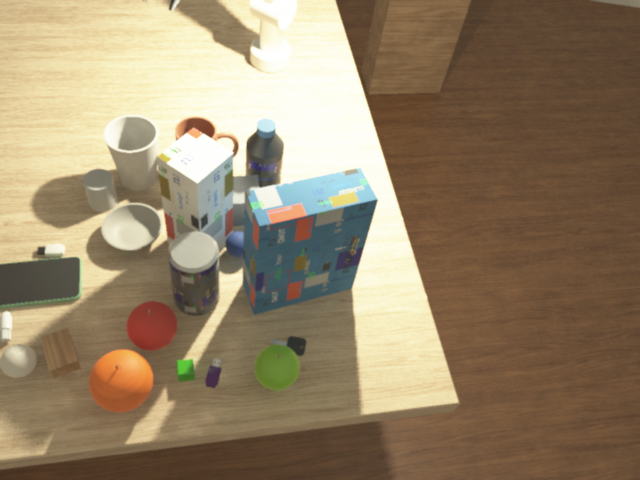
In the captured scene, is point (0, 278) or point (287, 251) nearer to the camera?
point (287, 251)

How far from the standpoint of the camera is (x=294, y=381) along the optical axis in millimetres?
835

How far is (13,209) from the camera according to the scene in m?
0.977

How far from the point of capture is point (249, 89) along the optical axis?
1.203 m

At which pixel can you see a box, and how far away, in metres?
[197, 187], 0.806 metres

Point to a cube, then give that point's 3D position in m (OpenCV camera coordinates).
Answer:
[185, 370], at (-0.178, 0.172, 0.830)

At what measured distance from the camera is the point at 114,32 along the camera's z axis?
4.125 feet

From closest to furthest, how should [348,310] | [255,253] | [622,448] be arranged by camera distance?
[255,253] → [348,310] → [622,448]

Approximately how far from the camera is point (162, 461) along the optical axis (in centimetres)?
161.8

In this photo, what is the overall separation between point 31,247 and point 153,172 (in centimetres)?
21.5

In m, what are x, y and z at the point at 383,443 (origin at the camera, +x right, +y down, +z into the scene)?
(0.173, 0.554, 1.712)

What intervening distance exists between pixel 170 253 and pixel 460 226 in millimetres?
1546

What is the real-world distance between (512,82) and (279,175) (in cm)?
200.2

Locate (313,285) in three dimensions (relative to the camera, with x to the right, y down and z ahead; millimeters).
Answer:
(-9, 66, 909)

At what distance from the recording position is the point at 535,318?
6.593 ft

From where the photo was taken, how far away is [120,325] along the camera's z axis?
2.893 feet

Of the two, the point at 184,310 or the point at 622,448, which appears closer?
the point at 184,310

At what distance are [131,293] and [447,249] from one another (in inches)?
55.56

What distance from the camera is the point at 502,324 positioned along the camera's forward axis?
1.982 metres
